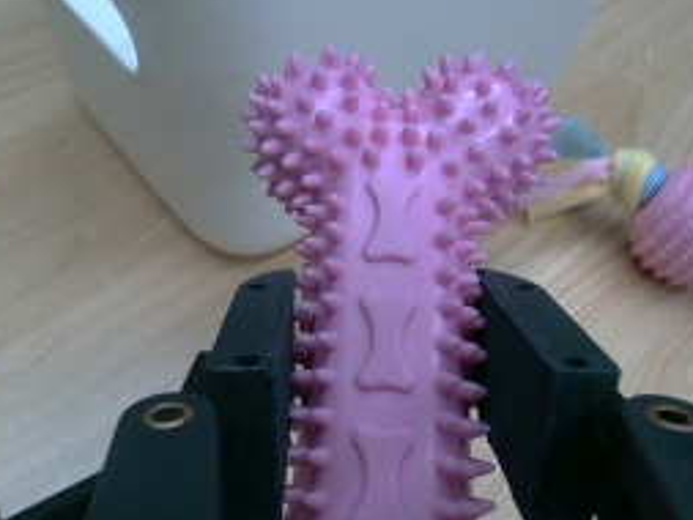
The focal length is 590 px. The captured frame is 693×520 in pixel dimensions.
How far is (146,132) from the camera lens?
0.230m

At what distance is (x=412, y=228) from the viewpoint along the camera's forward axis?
0.296 ft

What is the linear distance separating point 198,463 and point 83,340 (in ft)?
0.669

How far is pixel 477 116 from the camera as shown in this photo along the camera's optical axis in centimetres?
9.8

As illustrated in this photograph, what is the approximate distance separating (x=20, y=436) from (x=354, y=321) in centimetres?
18.9

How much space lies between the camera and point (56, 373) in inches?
9.01

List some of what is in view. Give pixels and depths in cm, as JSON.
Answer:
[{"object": "pink spiky bone toy", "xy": [390, 299], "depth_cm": 8.3}]

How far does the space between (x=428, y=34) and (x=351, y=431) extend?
0.574 feet

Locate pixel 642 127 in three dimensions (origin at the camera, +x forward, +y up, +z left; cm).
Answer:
(37.0, 8.1, -18.0)

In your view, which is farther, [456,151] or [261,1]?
[261,1]

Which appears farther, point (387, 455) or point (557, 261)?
point (557, 261)

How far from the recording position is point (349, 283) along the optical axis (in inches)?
3.35

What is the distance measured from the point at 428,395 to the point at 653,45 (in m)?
0.436

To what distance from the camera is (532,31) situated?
0.271m

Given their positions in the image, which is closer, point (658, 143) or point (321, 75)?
point (321, 75)

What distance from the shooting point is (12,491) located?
0.202 meters

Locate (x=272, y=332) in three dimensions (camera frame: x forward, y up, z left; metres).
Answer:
(0.078, -0.010, 0.010)

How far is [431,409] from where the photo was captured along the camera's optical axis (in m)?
0.077
